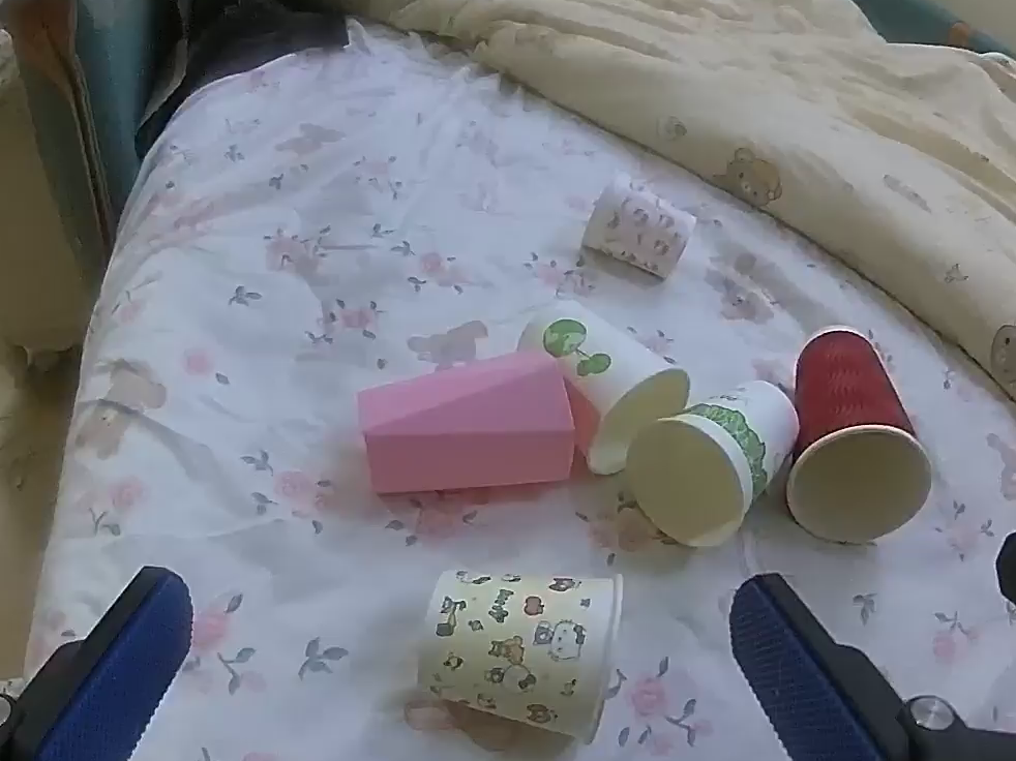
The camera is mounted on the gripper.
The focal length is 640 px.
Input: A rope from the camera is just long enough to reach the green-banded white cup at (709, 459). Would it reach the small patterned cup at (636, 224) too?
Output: No
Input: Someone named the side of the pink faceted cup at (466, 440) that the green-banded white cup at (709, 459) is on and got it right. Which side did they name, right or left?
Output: Right
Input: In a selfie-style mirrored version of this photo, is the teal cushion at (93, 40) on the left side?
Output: No
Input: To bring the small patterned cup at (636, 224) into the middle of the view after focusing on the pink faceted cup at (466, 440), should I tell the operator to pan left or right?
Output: Right
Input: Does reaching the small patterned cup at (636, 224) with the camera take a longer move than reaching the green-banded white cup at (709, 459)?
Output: Yes
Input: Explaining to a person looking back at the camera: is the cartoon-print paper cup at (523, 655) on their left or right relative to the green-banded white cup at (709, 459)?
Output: Right
